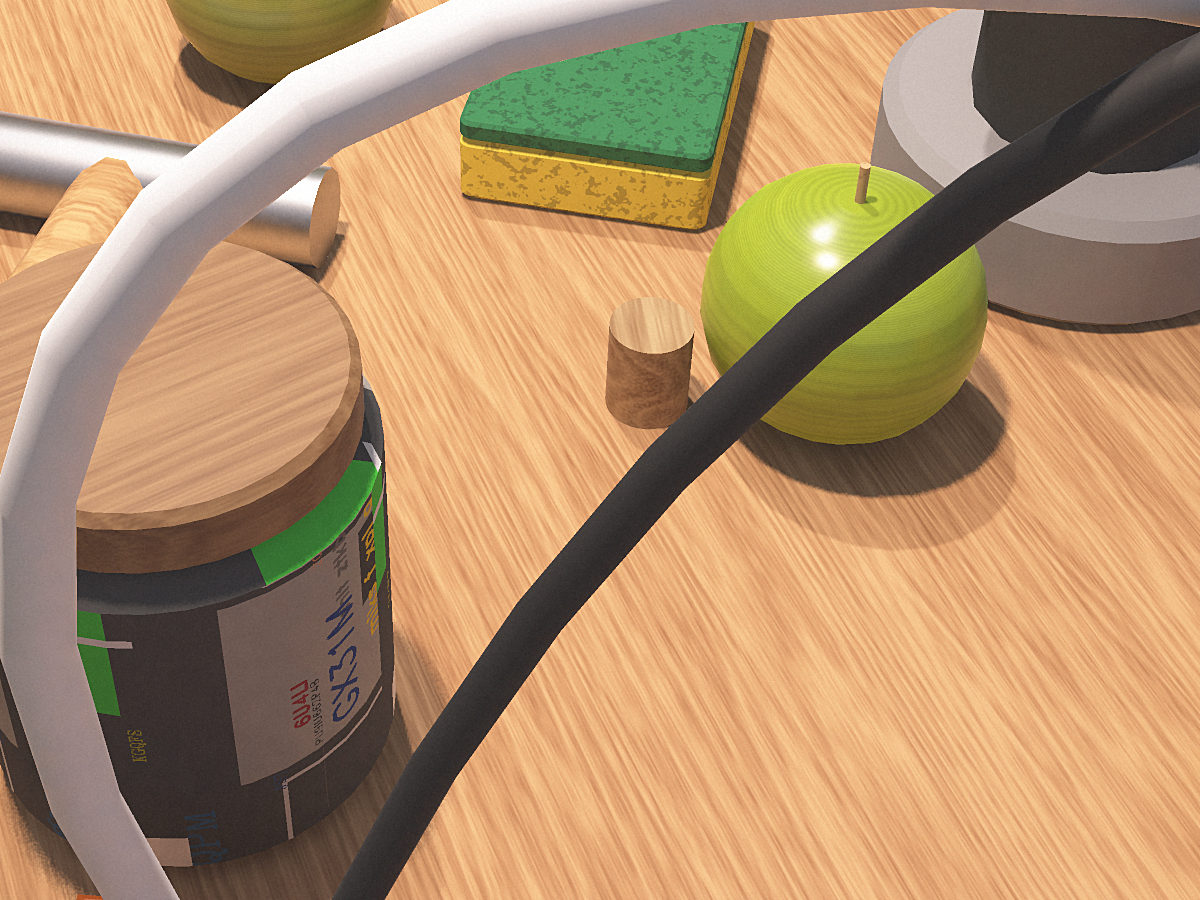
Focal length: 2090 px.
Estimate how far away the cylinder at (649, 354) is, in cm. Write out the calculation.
Real size ≈ 3.3 cm
Opposite edges: (645, 428), (653, 297)
Size in the image = sqrt((653 - 645)^2 + (428 - 297)^2) = 131 px
Depth = focal length * real size / size in the image = 2090 * 3.3 / 131 = 52.6 cm
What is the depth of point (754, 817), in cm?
43.8
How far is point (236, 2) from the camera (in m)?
0.575
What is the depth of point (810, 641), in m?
0.473
